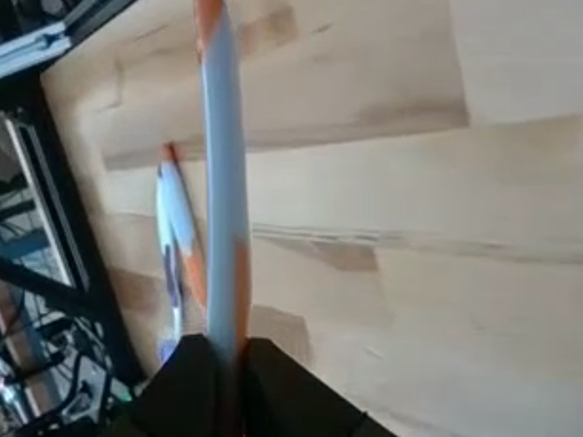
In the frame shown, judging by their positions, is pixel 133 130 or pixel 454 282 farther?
pixel 133 130

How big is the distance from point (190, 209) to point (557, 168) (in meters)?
0.24

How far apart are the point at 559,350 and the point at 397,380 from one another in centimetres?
8.6

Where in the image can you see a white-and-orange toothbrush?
(221, 162)

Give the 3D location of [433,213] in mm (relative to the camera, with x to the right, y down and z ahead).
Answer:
(49, -1, 230)

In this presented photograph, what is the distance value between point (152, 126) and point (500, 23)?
0.24m

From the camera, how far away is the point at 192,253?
0.39 m

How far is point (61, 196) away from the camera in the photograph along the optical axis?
1.793 ft

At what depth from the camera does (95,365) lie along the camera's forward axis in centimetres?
61.1

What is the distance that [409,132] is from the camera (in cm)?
22.6

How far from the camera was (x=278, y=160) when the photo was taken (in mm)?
292

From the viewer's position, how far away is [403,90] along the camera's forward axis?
22.1 centimetres

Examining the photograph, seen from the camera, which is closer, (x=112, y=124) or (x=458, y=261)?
(x=458, y=261)

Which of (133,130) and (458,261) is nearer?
(458,261)

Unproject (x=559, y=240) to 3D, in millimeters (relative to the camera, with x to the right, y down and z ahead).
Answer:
(77, 7, 197)

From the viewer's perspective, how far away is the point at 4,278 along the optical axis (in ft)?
1.69

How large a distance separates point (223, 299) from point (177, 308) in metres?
0.37

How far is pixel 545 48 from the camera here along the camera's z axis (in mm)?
179
